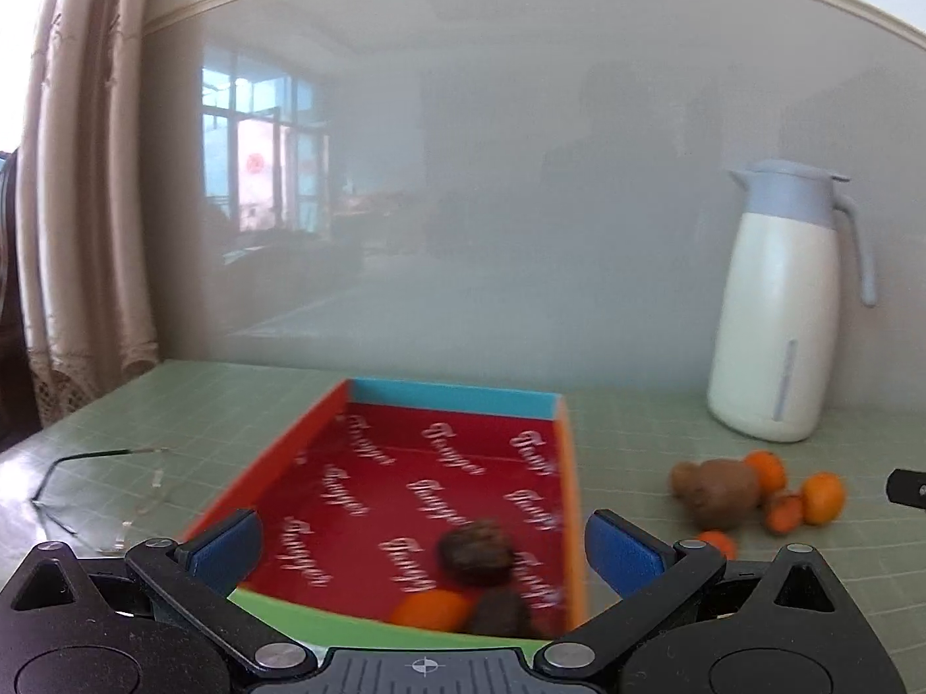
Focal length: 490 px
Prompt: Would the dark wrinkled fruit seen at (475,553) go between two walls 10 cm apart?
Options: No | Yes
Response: Yes

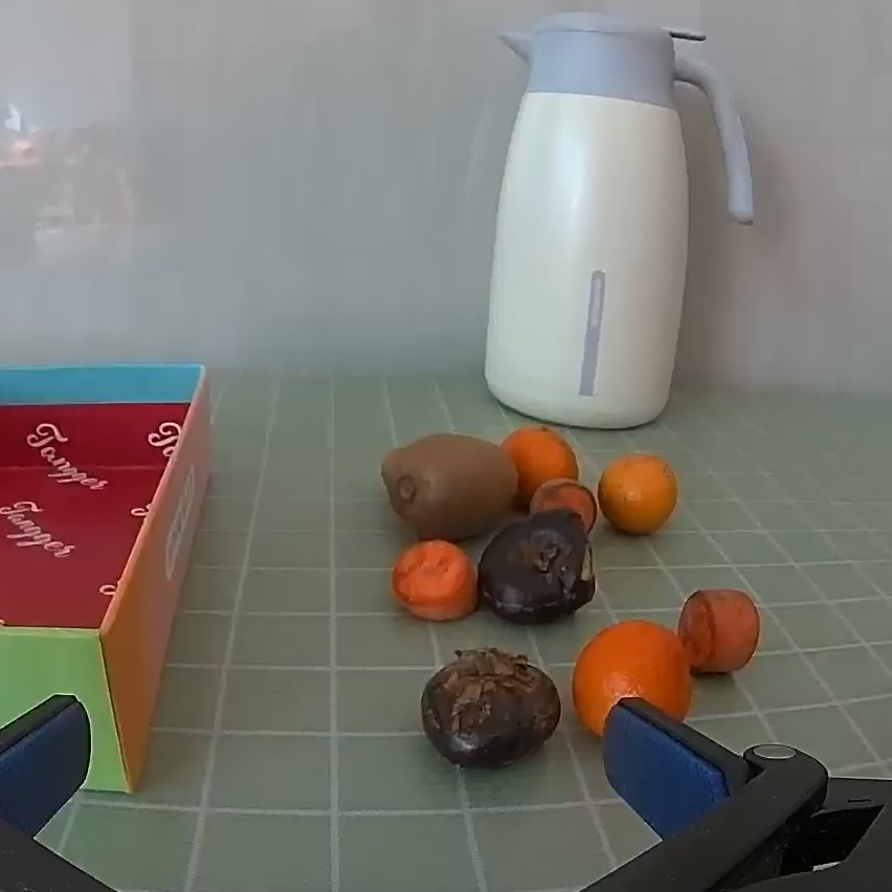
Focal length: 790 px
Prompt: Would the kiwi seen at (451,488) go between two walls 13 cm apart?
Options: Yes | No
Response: Yes

